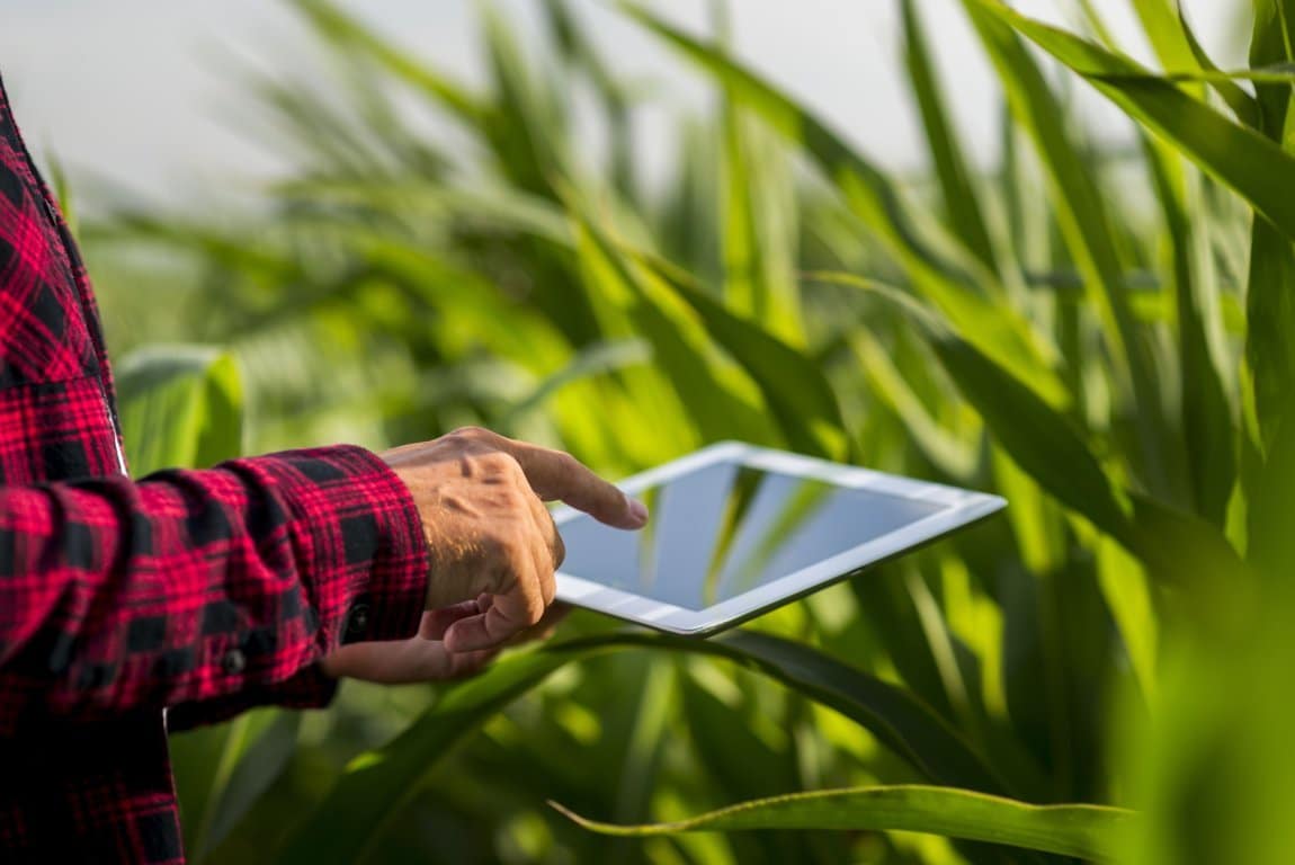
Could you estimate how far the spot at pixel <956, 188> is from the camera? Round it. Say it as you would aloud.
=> one hundred twenty centimetres
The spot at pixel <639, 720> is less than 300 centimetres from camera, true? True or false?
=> true
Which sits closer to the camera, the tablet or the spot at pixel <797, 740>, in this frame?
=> the tablet
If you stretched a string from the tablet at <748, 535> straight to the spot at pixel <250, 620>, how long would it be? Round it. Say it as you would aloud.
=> thirty centimetres
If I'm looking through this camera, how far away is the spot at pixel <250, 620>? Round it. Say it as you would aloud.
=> seventy-nine centimetres
